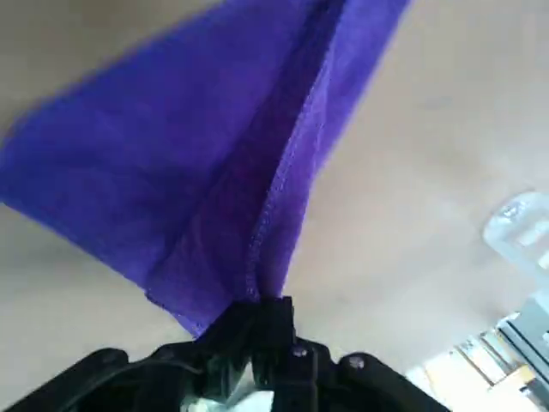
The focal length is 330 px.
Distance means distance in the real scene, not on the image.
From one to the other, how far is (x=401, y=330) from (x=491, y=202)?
29.2cm

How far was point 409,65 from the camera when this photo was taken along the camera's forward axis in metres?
0.220

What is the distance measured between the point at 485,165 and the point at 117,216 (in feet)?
1.119

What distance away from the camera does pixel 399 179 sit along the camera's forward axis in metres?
0.297

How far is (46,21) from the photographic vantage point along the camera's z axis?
0.138 m

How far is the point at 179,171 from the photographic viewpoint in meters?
0.207

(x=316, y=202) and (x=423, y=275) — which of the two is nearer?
(x=316, y=202)

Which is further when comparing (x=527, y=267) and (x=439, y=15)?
(x=527, y=267)

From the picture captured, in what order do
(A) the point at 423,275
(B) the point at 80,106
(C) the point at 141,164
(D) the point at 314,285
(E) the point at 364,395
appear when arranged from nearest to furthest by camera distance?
(E) the point at 364,395 < (B) the point at 80,106 < (C) the point at 141,164 < (D) the point at 314,285 < (A) the point at 423,275

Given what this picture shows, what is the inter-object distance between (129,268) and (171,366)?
0.172 metres

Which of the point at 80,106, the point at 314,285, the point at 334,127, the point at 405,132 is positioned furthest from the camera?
the point at 314,285

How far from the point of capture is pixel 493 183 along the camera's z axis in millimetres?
362

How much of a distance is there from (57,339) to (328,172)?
0.840ft

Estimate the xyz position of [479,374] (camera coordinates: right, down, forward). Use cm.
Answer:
(147.7, 120.8, 240.4)

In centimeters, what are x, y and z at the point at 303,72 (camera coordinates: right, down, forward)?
(1.5, -8.0, 19.4)

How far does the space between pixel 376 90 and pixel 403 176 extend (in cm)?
10.0

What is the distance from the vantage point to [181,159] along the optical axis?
0.202 metres

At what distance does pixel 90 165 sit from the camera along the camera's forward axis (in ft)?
0.603

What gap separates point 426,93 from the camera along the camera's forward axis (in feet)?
0.793

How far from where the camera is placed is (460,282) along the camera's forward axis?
53.2cm

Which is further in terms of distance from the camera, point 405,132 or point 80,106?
point 405,132

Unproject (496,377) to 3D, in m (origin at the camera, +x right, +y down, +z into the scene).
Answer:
(1.590, 1.217, 2.387)

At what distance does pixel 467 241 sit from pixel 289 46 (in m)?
0.378
